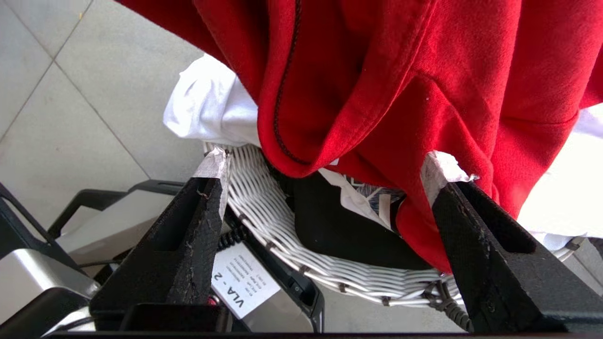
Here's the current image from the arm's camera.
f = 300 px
The point at column 493, row 310 vs the point at column 283, row 211, which is nearer the lens?
point at column 493, row 310
How far is the point at column 119, row 64 from me, looking through this camera in inches? Roughly is fine. Leave out the unit.
29
Which is farther out, the point at column 504, row 223 or the point at column 147, row 69?
point at column 147, row 69
Tell me if the point at column 120, row 65 is nearer to the camera than 20 inches. Answer yes or no.
No
Quick one: depth of the point at column 100, row 99 in inches? Roughly is fine. Leave out the unit.
31
Checking: how far is the point at column 283, row 211 from the point at column 120, row 65 in inches? Roughly is fine. Leave out the unit.
25
